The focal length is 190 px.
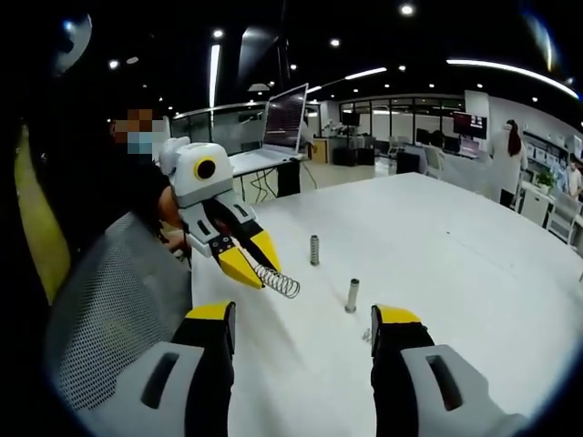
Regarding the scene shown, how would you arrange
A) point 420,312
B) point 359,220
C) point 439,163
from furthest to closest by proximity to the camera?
point 439,163 → point 359,220 → point 420,312

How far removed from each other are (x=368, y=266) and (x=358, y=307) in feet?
0.32

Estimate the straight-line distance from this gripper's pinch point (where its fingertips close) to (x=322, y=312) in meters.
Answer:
0.14

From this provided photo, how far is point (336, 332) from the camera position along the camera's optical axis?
0.716ft

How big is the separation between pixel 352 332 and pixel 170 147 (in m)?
0.32

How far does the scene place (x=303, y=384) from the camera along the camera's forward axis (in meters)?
0.16

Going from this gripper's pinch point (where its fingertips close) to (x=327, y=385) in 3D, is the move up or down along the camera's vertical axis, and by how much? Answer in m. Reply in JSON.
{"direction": "down", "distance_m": 0.116}

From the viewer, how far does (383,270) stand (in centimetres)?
31.6

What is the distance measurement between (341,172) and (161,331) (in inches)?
176.80

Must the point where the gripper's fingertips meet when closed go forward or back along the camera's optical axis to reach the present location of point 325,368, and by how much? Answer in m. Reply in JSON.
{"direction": "forward", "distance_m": 0.048}

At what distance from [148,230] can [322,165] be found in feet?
17.00

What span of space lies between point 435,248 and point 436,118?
19.115 feet

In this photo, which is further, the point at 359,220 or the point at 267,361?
the point at 359,220

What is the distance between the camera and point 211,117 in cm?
483.8

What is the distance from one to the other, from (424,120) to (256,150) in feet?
18.66

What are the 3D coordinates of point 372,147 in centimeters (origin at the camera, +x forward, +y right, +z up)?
(501.3, 209.6, 215.4)

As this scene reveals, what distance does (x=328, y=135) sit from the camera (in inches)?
205.65

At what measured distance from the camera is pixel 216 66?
8.824 ft

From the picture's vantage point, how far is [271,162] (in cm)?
56.4

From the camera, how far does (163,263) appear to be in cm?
27.6

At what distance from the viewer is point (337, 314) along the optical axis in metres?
0.25

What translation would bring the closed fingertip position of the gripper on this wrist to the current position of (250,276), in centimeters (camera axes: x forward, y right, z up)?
(3.9, -4.7, 1.3)

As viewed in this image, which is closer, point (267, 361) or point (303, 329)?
point (267, 361)

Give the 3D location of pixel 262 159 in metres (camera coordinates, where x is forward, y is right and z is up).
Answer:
(0.614, -0.123, 0.210)

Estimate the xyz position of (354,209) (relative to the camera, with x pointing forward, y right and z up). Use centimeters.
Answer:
(55.5, 16.4, 3.7)

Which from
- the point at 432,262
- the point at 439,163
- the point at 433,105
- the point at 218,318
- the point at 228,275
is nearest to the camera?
the point at 218,318

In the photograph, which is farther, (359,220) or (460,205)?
(460,205)
